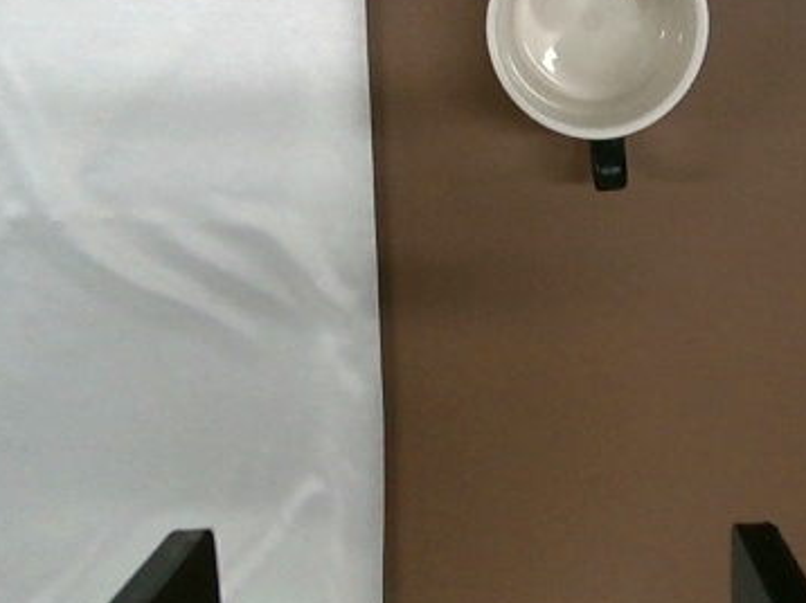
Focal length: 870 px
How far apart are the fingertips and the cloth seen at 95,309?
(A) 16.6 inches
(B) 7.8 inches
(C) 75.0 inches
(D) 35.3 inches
A
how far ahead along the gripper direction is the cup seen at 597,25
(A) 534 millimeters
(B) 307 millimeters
B
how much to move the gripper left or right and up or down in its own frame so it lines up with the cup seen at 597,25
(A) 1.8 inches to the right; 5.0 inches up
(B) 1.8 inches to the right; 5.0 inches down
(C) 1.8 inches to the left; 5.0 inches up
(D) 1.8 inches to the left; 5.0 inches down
A
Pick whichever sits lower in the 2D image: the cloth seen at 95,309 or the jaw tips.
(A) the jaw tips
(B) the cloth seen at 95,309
A
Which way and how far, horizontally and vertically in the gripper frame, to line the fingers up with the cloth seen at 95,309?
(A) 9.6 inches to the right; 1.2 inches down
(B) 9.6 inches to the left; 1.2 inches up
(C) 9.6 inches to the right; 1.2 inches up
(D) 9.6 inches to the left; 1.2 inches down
D
